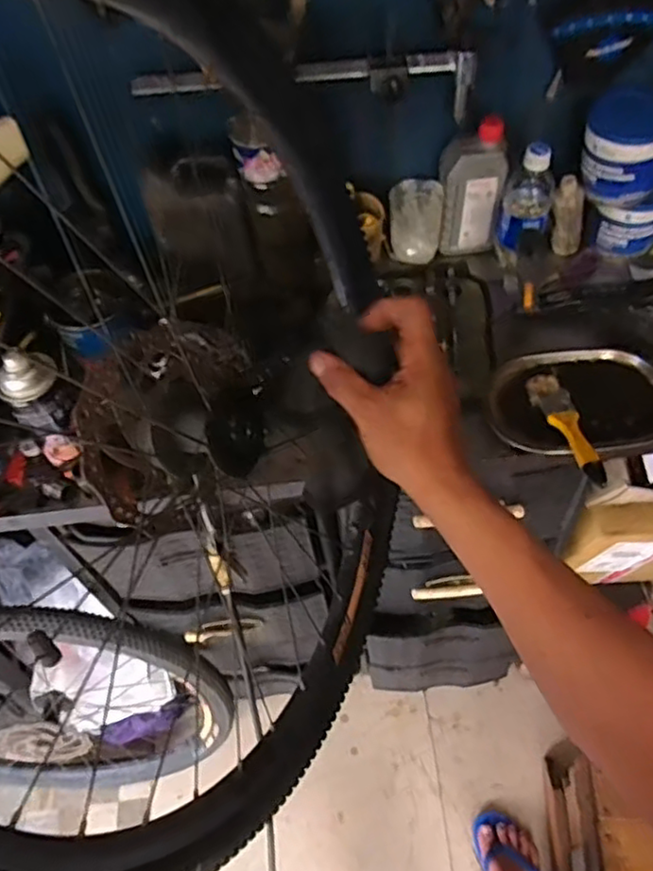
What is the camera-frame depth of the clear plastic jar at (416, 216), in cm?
92.2
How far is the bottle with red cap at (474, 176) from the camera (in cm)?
89.4
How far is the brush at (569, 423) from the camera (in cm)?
75.2
